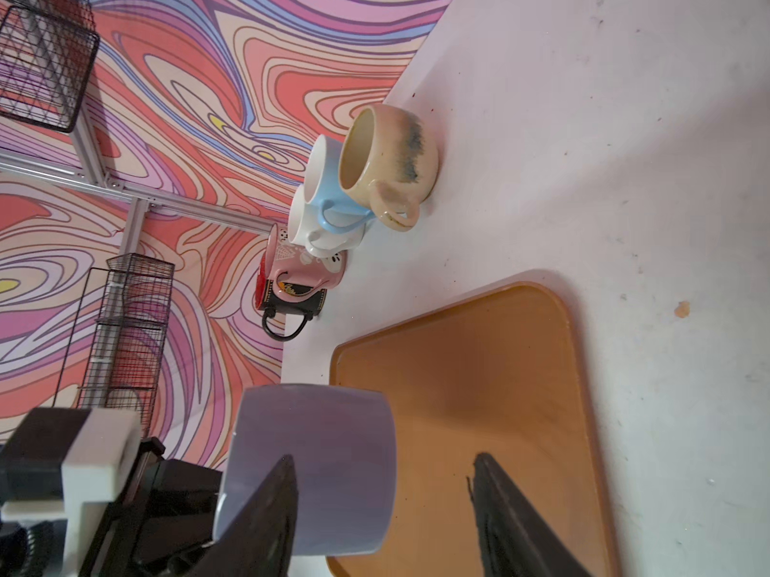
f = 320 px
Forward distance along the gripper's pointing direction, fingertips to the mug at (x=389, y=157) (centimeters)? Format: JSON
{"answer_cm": 26.5}
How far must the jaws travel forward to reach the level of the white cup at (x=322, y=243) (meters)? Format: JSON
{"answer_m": 0.380}
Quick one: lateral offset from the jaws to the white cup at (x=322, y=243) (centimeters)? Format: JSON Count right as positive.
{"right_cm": -9.0}
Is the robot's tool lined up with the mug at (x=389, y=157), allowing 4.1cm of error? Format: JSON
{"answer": false}
